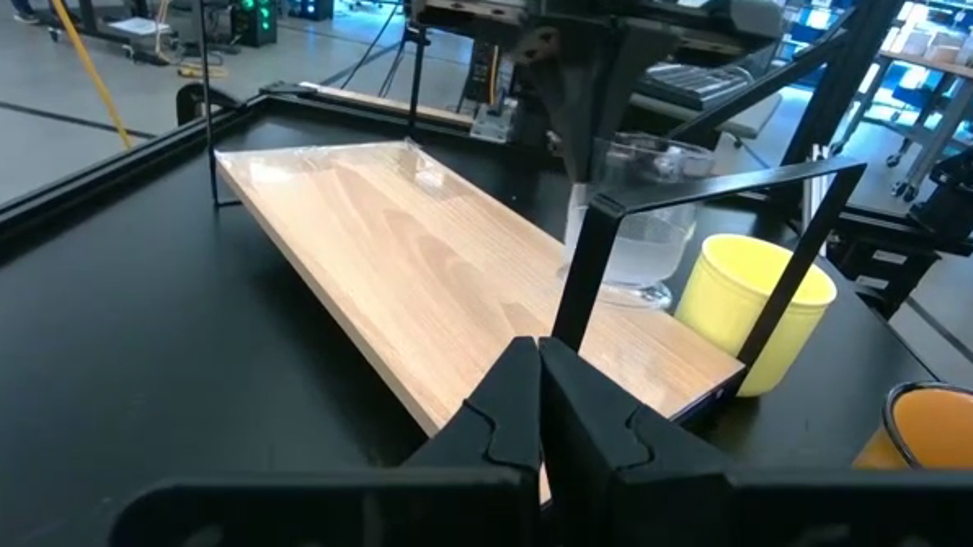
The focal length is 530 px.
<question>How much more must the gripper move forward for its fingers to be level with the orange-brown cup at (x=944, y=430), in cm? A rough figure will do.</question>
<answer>12 centimetres</answer>
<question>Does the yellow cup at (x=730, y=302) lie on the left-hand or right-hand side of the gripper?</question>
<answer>Right</answer>
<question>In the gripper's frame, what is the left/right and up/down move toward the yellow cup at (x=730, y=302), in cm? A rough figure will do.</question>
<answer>Right 14 centimetres, then down 8 centimetres</answer>
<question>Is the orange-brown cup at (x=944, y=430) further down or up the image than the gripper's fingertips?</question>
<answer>Down</answer>
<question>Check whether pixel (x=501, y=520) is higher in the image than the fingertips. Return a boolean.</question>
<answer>False</answer>
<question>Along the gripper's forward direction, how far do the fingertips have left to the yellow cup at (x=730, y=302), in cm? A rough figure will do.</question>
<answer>21 centimetres</answer>
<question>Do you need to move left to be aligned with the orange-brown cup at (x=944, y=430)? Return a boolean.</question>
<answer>False</answer>
